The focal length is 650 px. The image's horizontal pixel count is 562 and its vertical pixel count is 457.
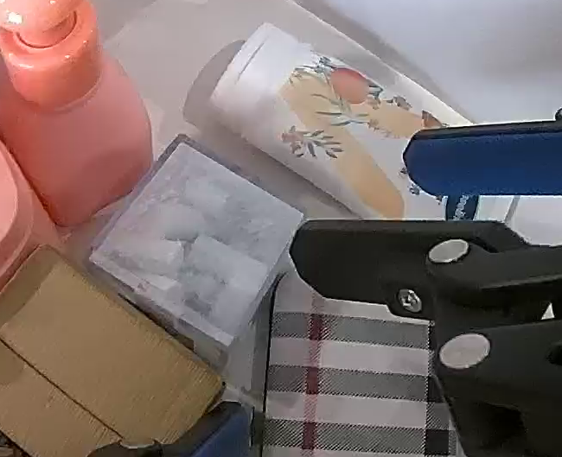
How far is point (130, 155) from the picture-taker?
18.6 cm

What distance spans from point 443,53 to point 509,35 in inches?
1.25

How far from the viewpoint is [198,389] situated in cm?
14.2

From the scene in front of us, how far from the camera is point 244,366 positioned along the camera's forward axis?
192 millimetres

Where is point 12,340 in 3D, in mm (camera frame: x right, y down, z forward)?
(-64, 25, 141)

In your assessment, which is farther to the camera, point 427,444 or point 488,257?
point 427,444

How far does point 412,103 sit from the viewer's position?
0.807ft

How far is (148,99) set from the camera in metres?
0.230

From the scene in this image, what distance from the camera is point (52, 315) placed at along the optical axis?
14.4cm

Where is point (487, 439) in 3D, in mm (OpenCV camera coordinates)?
(29, 30, 84)

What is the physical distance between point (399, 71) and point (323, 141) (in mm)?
63

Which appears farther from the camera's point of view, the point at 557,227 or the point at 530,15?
the point at 557,227

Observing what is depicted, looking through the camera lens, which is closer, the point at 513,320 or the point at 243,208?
the point at 513,320

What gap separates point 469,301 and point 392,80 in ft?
0.548

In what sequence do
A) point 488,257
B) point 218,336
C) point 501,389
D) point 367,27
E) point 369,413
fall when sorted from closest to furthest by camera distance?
point 501,389, point 488,257, point 218,336, point 369,413, point 367,27

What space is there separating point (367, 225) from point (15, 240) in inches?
3.18

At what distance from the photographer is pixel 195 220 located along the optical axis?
0.171 m

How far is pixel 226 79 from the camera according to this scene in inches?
8.16

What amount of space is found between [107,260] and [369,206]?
9.1 centimetres

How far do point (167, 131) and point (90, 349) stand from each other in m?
0.104

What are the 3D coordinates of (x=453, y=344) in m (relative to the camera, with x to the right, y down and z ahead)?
(0.024, 0.016, 0.087)

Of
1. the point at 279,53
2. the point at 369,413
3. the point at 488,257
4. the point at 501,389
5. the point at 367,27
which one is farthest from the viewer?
the point at 367,27

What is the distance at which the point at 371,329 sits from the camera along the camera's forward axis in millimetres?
191
